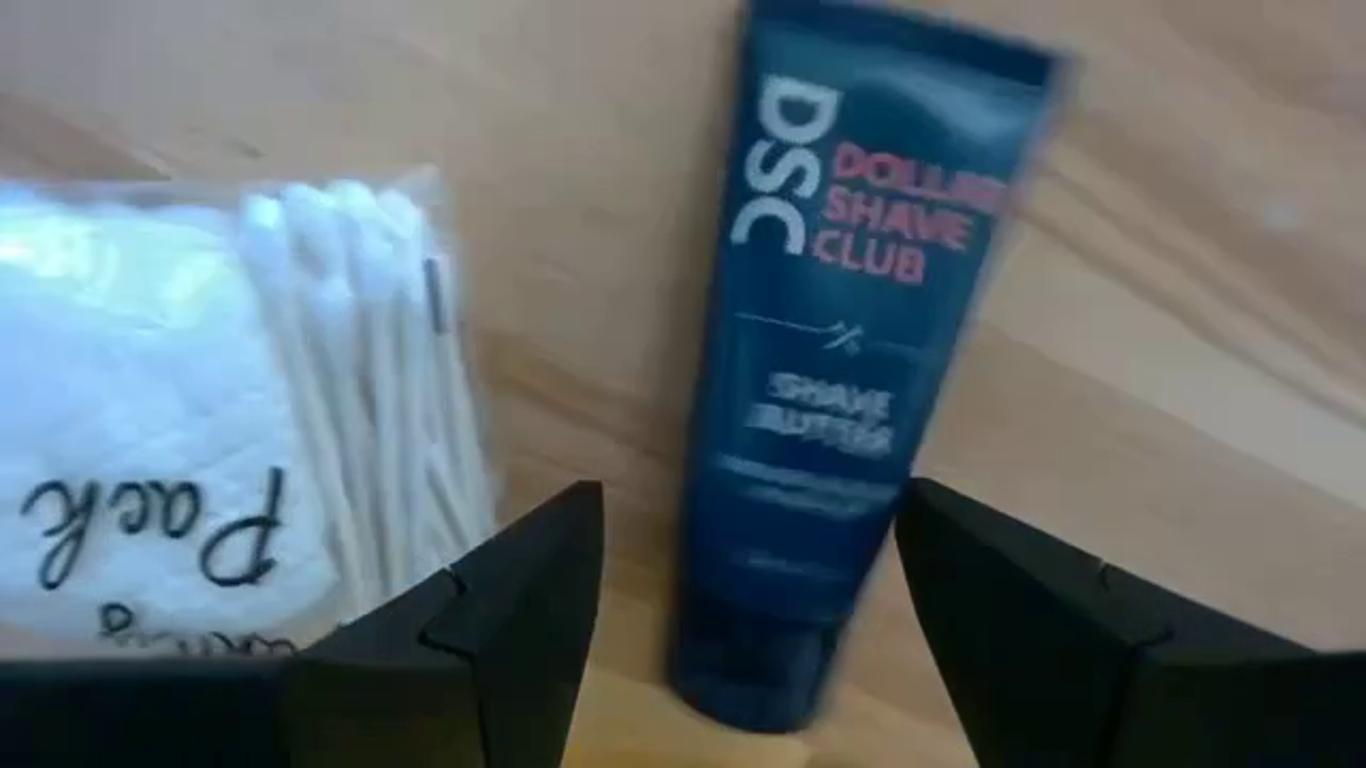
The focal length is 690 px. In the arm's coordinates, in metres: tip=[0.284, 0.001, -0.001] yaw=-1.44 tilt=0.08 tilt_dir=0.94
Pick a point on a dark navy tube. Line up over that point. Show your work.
Dark navy tube: pixel (854, 363)
Going straight down, the gripper lands at: (764, 501)
Offset right in the picture ≈ 0.011 m
Offset up in the picture ≈ 0.027 m
Picture right, in the arm's axes = (cos(yaw), sin(yaw)) = (cos(-1.44), sin(-1.44)) = (0.130, -0.991)
Picture up, in the arm's axes = (-sin(yaw), cos(yaw)) = (0.991, 0.130)
Move = offset right × picture right + offset up × picture up = 0.011 × (0.130, -0.991) + 0.027 × (0.991, 0.130) = (0.028, -0.007) m
Goal = tip + move = (0.284, 0.001) + (0.028, -0.007) = (0.312, -0.006) m
Distance to move = √(0.028² + (-0.007)²) = 0.029 m
Already lined up (within 0.02 m)? 0.029 ≥ 0.02, so no
